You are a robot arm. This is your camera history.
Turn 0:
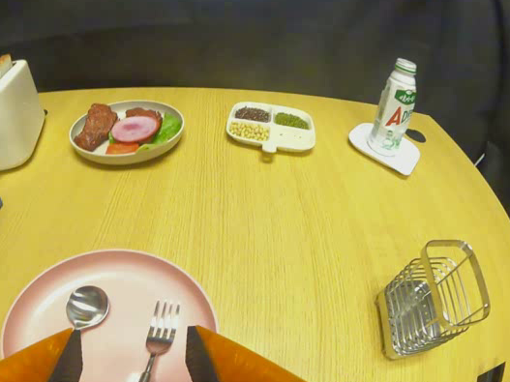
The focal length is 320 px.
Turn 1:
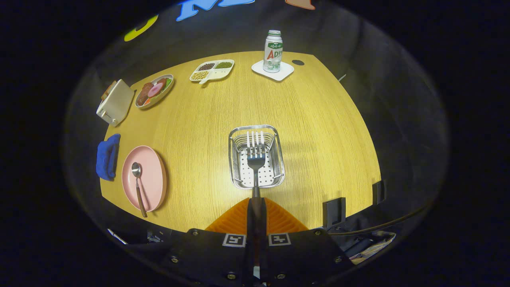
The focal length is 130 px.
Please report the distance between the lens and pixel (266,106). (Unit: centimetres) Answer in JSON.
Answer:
{"answer_cm": 33.2}
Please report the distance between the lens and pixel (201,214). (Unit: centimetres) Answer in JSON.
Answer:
{"answer_cm": 22.6}
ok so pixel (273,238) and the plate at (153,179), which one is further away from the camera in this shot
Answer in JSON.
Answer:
{"answer": "plate at (153,179)"}
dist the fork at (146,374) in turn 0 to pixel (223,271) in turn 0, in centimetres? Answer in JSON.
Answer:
{"answer_cm": 14.8}
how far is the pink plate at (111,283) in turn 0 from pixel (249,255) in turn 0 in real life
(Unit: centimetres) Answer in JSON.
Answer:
{"answer_cm": 15.3}
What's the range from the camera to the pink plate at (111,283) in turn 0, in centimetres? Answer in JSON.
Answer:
{"answer_cm": 27.6}
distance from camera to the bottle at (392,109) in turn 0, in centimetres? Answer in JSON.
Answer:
{"answer_cm": 53.1}
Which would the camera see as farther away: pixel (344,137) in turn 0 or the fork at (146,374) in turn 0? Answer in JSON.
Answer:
{"answer": "pixel (344,137) in turn 0"}
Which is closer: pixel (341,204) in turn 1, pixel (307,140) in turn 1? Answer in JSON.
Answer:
{"answer": "pixel (341,204) in turn 1"}
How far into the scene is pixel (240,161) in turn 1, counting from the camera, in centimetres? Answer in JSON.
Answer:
{"answer_cm": 25.9}
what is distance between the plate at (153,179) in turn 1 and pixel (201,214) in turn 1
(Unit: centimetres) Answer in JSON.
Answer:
{"answer_cm": 16.1}
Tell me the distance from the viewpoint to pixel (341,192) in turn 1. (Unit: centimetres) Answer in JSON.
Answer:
{"answer_cm": 23.5}
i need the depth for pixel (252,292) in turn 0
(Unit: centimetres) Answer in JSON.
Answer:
{"answer_cm": 31.0}
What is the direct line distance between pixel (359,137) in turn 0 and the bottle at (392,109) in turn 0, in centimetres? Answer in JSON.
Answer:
{"answer_cm": 11.4}
